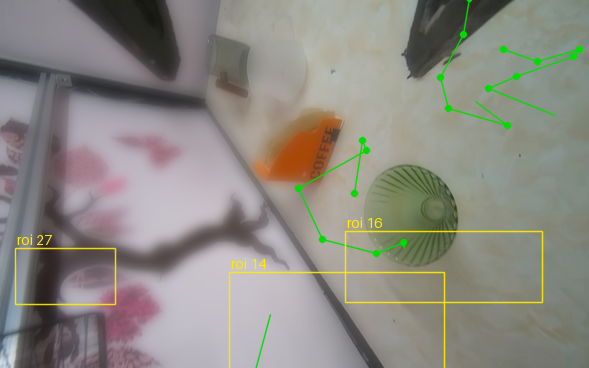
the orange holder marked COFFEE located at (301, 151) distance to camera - 15 in
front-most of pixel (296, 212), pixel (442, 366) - Pixel (442, 366)
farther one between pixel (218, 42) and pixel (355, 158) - Pixel (218, 42)
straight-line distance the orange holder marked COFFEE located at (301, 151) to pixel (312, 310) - 11 in
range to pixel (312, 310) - 17 in
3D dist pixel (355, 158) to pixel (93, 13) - 14 in
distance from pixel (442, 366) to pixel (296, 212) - 13 in
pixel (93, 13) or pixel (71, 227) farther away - Pixel (71, 227)
